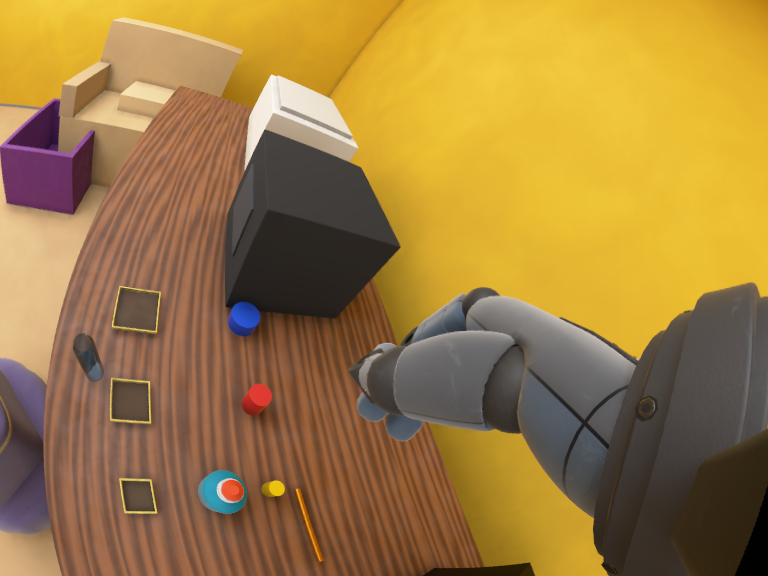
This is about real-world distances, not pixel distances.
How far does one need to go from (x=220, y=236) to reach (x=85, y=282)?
30.6cm

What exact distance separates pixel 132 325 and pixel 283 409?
28.0 centimetres

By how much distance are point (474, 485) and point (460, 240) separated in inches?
31.93

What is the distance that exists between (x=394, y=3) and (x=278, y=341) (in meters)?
2.419

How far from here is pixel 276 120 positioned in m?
0.671

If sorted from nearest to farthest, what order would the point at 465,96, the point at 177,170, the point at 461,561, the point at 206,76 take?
the point at 461,561, the point at 177,170, the point at 465,96, the point at 206,76

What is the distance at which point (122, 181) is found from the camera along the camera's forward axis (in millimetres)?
465

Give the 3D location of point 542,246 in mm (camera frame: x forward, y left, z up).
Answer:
(758, -442, 116)

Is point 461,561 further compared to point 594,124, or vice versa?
point 594,124

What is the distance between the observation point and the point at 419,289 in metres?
1.095

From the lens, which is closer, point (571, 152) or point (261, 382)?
point (261, 382)

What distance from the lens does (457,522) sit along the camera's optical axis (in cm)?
47.0

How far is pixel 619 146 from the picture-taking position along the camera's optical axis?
22.90 inches

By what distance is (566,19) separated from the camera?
0.658 metres

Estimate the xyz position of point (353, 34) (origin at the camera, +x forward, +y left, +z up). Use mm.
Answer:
(1668, 225, 1871)

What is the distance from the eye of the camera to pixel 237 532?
0.895ft

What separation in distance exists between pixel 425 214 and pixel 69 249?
1.650m

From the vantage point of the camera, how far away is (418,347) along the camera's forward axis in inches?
3.40

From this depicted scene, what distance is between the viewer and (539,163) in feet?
2.551

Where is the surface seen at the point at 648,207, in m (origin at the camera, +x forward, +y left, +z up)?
(0.527, -0.657, 0.200)

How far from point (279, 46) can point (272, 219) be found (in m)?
2.114

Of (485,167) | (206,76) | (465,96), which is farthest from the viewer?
(206,76)
